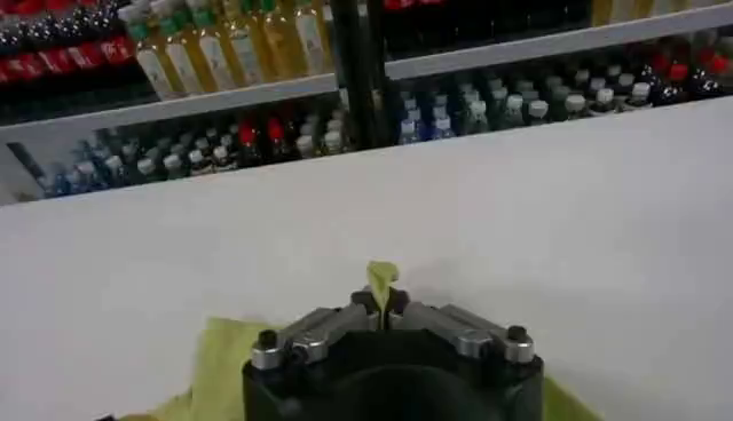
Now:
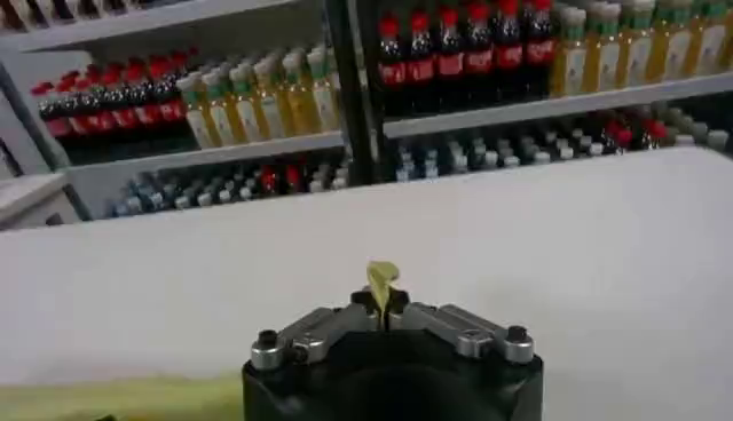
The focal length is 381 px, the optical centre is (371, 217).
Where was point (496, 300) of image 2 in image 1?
[662, 366]
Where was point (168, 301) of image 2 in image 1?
[81, 356]
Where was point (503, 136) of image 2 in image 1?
[525, 76]
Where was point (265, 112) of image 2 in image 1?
[236, 51]
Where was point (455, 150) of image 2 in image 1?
[469, 94]
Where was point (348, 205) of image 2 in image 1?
[360, 177]
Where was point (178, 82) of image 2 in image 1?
[120, 12]
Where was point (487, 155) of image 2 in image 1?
[509, 99]
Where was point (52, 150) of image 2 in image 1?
out of view
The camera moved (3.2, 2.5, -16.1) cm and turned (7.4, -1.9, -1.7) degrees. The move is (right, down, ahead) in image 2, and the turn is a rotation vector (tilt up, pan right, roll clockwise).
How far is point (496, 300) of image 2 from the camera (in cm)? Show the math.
In image 1: (662, 366)
Lens distortion: small
With the camera's turn undone = (662, 366) rotated by (-7.4, 1.9, 1.7) degrees = (697, 441)
Disparity in x = 697 − 496 = 201 px
Pixels from centre = 697 − 371 = 326 px
Depth = (focal length × move right − pixels from centre × move ahead) ÷ disparity = (381 × 3.2 − 326 × (-16.1)) ÷ 201 = (1219.2 − (-5248.6)) ÷ 201 = 6467.8 ÷ 201 = 32.2 cm
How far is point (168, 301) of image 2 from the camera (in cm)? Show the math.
In image 1: (81, 356)
Lens distortion: small
With the camera's turn undone = (81, 356) rotated by (-7.4, 1.9, 1.7) degrees = (80, 401)
Disparity in y = 401 − 301 = 100 px
Pixels from centre = 401 − 217 = 184 px
Depth = (focal length × move down − pixels from centre × move ahead) ÷ disparity = (381 × 2.5 − 184 × (-16.1)) ÷ 100 = (952.5 − (-2962.4)) ÷ 100 = 3914.9 ÷ 100 = 39.1 cm
